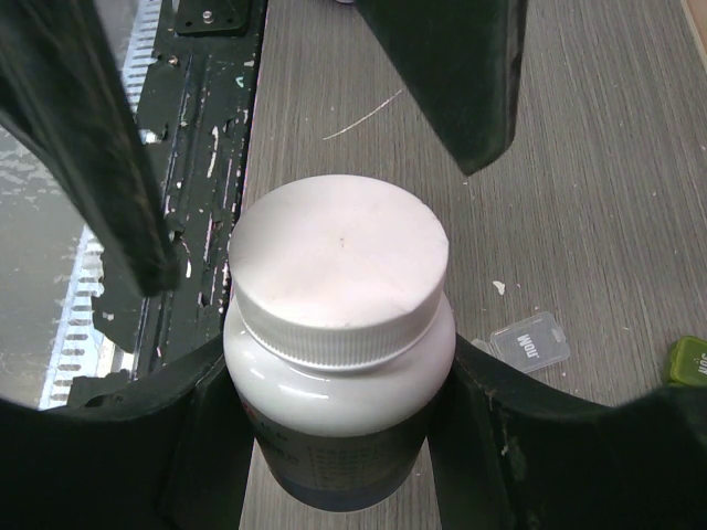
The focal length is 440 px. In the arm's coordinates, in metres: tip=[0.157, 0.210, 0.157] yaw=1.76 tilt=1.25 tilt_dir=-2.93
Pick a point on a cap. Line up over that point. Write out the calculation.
Cap: at (337, 256)
Going straight down, the gripper lands at: (341, 321)
Offset right in the picture ≈ 0.006 m
Offset up in the picture ≈ -0.008 m (as if seen from straight overhead; perspective puts the point's pixel above the landing spot)
Picture right, in the arm's axes = (cos(yaw), sin(yaw)) = (cos(1.76), sin(1.76)) = (-0.188, 0.982)
Picture up, in the arm's axes = (-sin(yaw), cos(yaw)) = (-0.982, -0.188)
Move = offset right × picture right + offset up × picture up = 0.006 × (-0.188, 0.982) + (-0.008) × (-0.982, -0.188) = (0.007, 0.007) m
New position = tip + move = (0.157, 0.210) + (0.007, 0.007) = (0.164, 0.217) m
Length of the move = √(0.007² + 0.007²) = 0.010 m
Lined up to begin with (within 0.02 m)? 0.010 < 0.02, so yes
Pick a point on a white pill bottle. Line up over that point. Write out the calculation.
White pill bottle: at (339, 336)
Going straight down, the gripper lands at: (341, 321)
Offset right in the picture ≈ 0.007 m
Offset up in the picture ≈ -0.023 m
Picture right, in the arm's axes = (cos(yaw), sin(yaw)) = (cos(1.76), sin(1.76)) = (-0.188, 0.982)
Picture up, in the arm's axes = (-sin(yaw), cos(yaw)) = (-0.982, -0.188)
Move = offset right × picture right + offset up × picture up = 0.007 × (-0.188, 0.982) + (-0.023) × (-0.982, -0.188) = (0.021, 0.011) m
New position = tip + move = (0.157, 0.210) + (0.021, 0.011) = (0.178, 0.221) m
Length of the move = √(0.021² + 0.011²) = 0.024 m
Lined up to begin with (within 0.02 m)? 0.024 ≥ 0.02, so no
